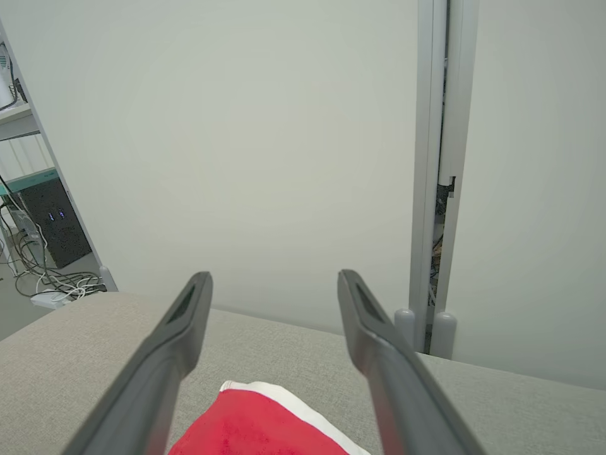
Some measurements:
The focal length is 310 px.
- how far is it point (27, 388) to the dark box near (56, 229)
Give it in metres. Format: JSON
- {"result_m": 1.241}
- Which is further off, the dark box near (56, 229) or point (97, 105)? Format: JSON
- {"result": "dark box near (56, 229)"}
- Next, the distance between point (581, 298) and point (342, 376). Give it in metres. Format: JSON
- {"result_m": 0.415}
